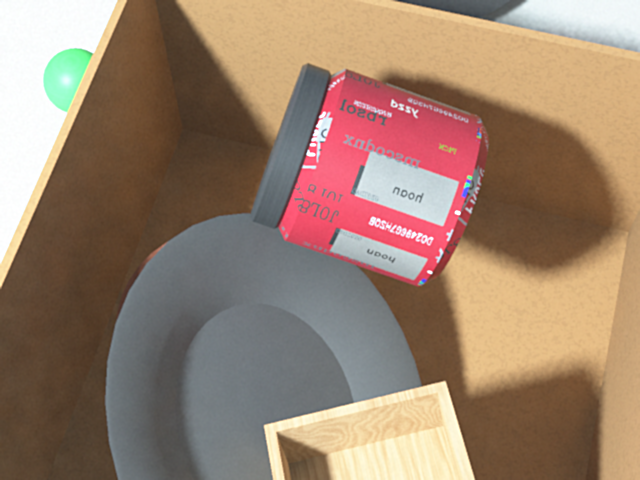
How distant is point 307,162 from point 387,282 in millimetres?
192

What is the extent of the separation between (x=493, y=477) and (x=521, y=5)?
0.335 metres

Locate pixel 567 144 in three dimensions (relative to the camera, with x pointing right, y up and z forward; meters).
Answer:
(0.139, 0.054, 0.654)

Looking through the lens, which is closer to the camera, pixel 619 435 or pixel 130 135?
pixel 619 435

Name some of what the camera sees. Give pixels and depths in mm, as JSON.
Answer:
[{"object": "jar", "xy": [372, 174], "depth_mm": 526}]

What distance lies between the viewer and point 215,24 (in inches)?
25.37

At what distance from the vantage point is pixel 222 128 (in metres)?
0.742

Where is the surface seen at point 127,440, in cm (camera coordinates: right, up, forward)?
(-8.2, -8.5, 49.4)

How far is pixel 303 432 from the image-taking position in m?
0.535

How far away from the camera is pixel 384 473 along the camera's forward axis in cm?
54.3

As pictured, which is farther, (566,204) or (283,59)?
(566,204)

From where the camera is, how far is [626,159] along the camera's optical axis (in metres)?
0.651

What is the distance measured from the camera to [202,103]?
722 mm

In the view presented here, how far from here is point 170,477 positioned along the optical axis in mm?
508

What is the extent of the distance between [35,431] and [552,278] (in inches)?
12.40

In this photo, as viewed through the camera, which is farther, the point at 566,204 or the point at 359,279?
the point at 566,204

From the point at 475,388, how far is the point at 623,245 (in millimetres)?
134

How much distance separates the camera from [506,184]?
0.709 meters
